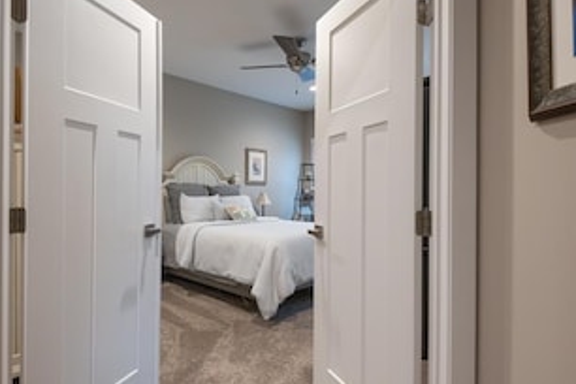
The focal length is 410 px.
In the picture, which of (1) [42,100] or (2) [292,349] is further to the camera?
(2) [292,349]

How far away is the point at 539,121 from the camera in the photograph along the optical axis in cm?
102

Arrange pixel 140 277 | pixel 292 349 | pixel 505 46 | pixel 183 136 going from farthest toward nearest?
pixel 183 136 → pixel 292 349 → pixel 140 277 → pixel 505 46

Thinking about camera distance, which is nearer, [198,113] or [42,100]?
[42,100]

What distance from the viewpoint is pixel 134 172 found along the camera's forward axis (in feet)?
5.78

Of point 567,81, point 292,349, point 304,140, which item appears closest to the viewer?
point 567,81

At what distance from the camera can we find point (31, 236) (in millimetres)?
1253

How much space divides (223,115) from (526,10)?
538 cm

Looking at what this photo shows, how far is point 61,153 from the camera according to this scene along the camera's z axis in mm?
1363

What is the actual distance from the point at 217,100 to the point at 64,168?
483 centimetres

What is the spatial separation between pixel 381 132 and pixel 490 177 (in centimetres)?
45

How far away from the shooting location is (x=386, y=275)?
150 cm

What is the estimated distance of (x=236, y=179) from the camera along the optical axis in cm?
622

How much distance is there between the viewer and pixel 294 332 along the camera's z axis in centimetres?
307

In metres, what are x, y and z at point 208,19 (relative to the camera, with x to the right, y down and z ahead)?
(-0.74, -1.50, 3.49)

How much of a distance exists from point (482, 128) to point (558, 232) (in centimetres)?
38

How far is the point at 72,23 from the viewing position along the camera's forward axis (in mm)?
1414

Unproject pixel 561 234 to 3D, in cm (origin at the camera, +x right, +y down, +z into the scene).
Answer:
(58, 9, 96)

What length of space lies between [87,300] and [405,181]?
4.07 feet

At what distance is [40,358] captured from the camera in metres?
1.29

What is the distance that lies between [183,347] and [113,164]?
1554mm

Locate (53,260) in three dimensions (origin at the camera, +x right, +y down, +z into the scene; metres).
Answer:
(-0.82, 0.24, 1.33)

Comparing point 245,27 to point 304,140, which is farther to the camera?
point 304,140
